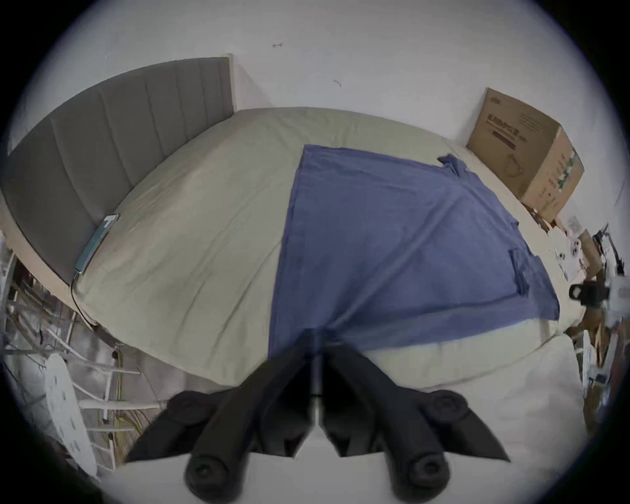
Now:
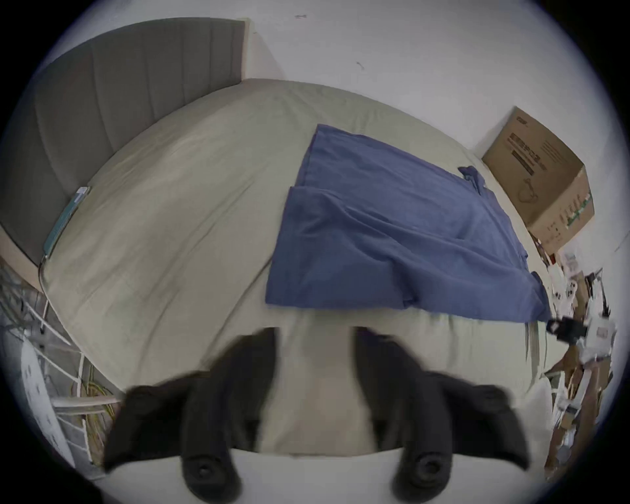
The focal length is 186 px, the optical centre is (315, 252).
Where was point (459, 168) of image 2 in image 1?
[438, 159]
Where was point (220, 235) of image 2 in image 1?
[239, 236]
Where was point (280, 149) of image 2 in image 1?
[276, 170]
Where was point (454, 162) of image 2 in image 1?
[435, 154]
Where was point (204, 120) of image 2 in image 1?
[209, 154]
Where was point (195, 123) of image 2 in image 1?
[202, 157]
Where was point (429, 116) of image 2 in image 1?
[408, 117]
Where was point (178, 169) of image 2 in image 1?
[197, 195]
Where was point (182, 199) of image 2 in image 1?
[205, 215]
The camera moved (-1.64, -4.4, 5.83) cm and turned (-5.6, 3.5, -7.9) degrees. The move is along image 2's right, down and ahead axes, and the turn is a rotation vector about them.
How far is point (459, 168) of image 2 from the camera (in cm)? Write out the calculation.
In image 1: (438, 159)
Lens distortion: too large to triangulate
Estimated depth: about 44.5 cm
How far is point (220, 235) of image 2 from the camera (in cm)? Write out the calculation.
In image 1: (239, 236)
Lens distortion: too large to triangulate
Estimated depth: about 17.4 cm
